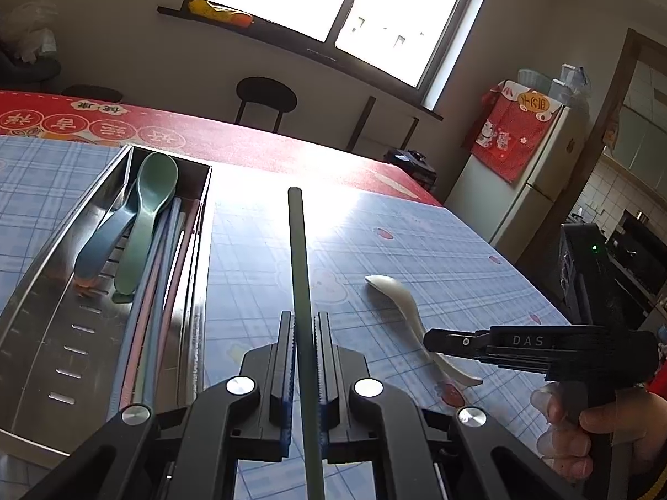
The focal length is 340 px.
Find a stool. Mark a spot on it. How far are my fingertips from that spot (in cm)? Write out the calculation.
Where the fingertips would meet: pixel (301, 322), depth ≈ 13.1 cm
Stool: pixel (266, 95), depth ≈ 124.7 cm
Forward = object depth − fingertip depth = 124.7 − 13.1 = 111.6 cm
Right of the fingertips ≈ -14.2 cm
Down from the fingertips ≈ -57.3 cm
Total distance = √(forward² + right² + down²) = √(111.6² + (-14.2)² + (-57.3)²) = 126.3 cm
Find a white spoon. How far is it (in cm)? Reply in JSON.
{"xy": [402, 302], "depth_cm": 28.7}
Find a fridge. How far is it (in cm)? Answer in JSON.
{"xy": [484, 200], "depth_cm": 176.8}
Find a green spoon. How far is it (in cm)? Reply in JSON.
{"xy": [147, 220], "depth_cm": 22.7}
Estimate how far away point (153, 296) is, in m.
0.202
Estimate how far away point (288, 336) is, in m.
0.104
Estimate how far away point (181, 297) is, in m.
0.213
